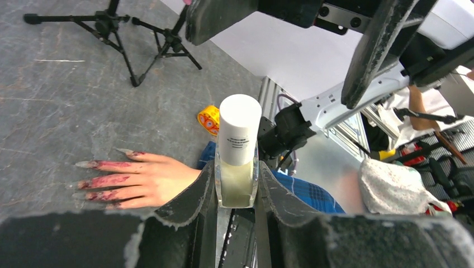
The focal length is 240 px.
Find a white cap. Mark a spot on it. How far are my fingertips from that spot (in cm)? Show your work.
Where the fingertips would meet: pixel (237, 164), depth ≈ 14.9 cm
White cap: pixel (241, 108), depth ≈ 8.7 cm
Forward = object depth − fingertip depth = 8.7 − 14.9 = -6.2 cm
Right of the fingertips ≈ 0.2 cm
Down from the fingertips ≈ -2.8 cm
Distance = √(forward² + right² + down²) = √((-6.2)² + 0.2² + (-2.8)²) = 6.8 cm
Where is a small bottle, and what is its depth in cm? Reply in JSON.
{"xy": [236, 160], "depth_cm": 10.2}
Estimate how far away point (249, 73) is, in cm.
76.3
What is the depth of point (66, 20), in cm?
41.8
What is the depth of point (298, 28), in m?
0.688
